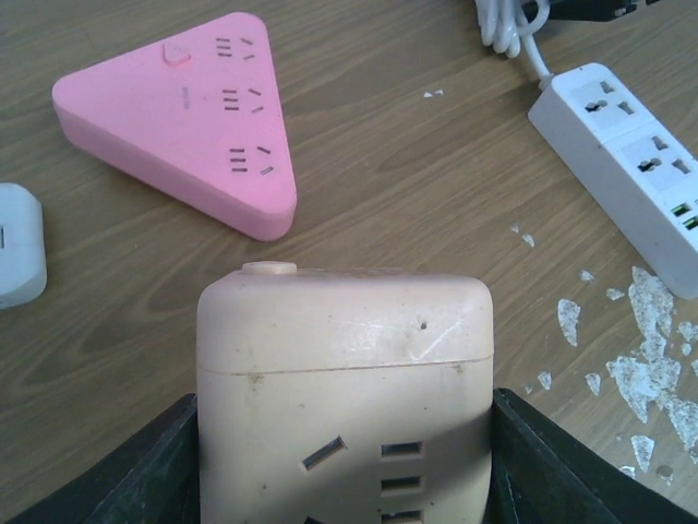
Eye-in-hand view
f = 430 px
Q: Is pixel (565, 442) farther from the camera than the pink triangular socket block at pixel (185, 120), or is it the other way around?
A: pink triangular socket block at pixel (185, 120)
Q: By how much does the camera's distance to pixel (676, 400) exceed its distance to the beige rounded-square socket cube at pixel (344, 371)? Use cm. Number only.
A: 15.3
Q: For this image, determine the depth of pixel (305, 281). Use cm. Number only.
A: 8.0
Q: In this picture, how far from the camera is pixel (97, 227)? Use cm. Number only.
A: 23.9
